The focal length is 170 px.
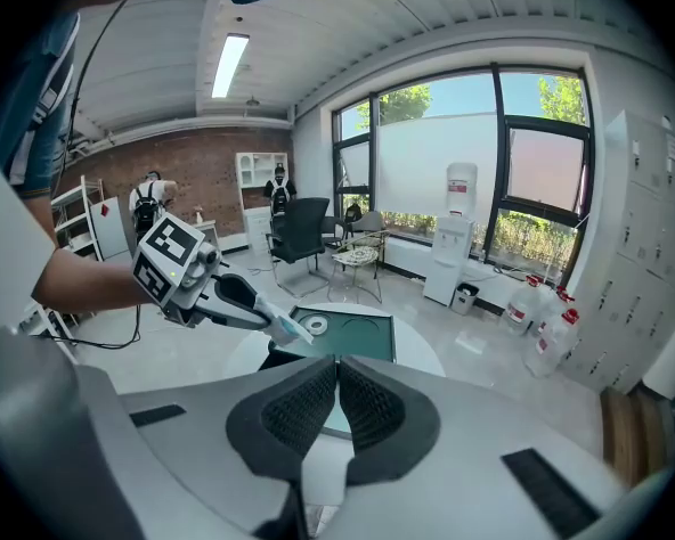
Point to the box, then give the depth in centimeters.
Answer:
[357,334], 35.6 centimeters

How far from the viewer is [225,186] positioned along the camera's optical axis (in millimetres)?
2941

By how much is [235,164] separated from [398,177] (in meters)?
3.16

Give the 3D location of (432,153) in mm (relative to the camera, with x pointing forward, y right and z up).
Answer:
(1776, 1210, 1488)

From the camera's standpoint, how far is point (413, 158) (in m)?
1.99

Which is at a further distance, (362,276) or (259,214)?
(259,214)

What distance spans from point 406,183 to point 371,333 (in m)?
2.47

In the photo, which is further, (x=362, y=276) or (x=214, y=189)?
(x=214, y=189)

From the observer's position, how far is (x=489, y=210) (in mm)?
1487

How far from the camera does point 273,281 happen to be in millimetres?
2212

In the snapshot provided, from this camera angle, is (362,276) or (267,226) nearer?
(362,276)

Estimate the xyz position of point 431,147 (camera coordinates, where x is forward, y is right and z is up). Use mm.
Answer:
(1755, 1196, 1561)

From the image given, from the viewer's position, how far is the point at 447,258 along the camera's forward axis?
148.2cm

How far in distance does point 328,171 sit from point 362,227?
1587 mm

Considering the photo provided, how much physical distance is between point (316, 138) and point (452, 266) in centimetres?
322.3

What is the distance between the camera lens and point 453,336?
4.175 feet

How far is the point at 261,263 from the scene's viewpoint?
9.162ft

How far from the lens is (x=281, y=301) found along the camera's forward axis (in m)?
1.81
